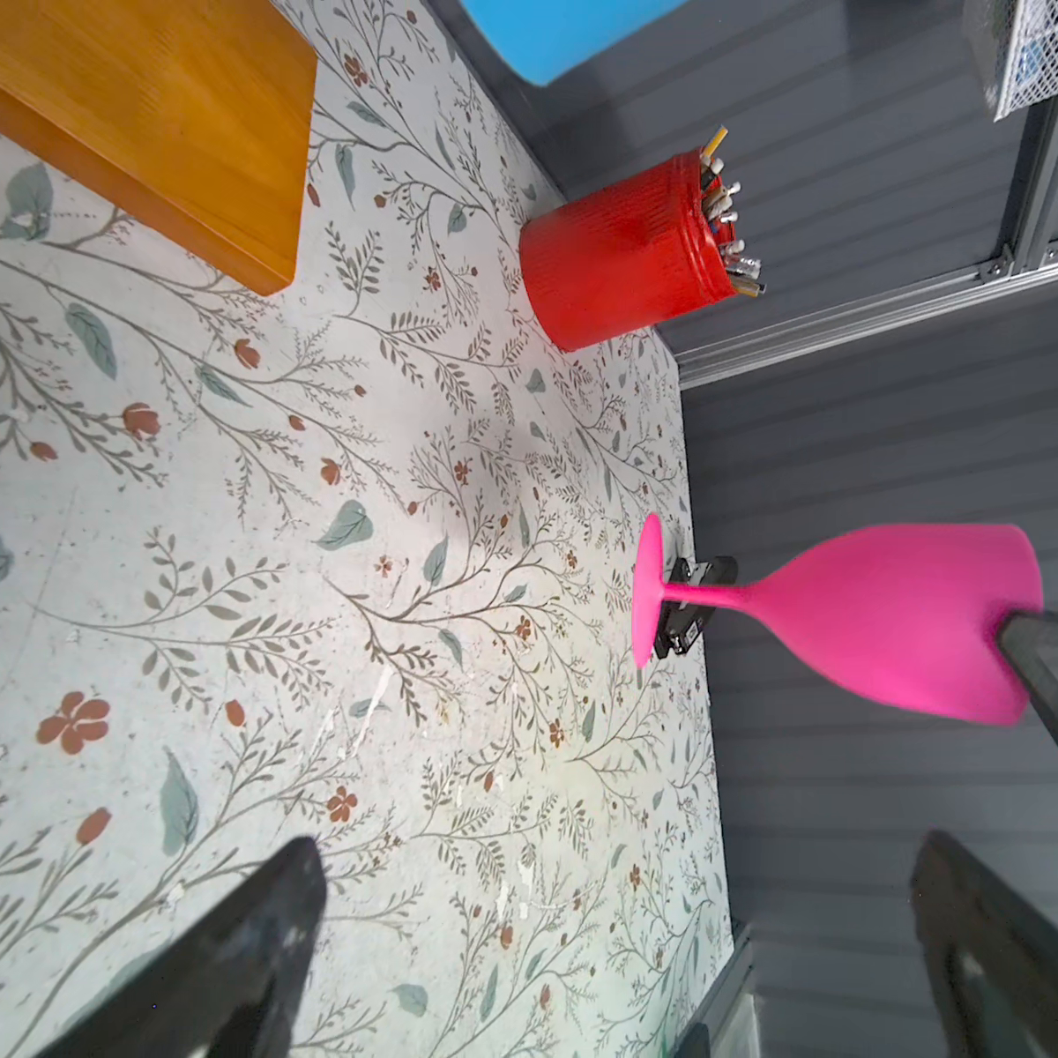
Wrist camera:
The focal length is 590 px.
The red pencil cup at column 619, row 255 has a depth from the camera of 44.6 centimeters.
